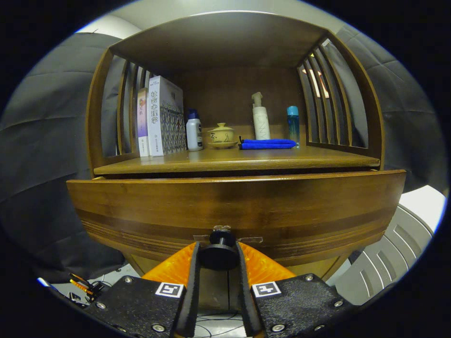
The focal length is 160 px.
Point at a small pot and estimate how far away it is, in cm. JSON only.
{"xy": [219, 134], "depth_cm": 40.6}
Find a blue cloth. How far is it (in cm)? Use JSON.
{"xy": [273, 144], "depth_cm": 35.1}
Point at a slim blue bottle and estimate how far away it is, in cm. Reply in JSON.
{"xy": [292, 110], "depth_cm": 37.3}
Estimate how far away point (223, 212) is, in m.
0.152
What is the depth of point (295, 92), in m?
0.431
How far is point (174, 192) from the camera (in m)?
0.154
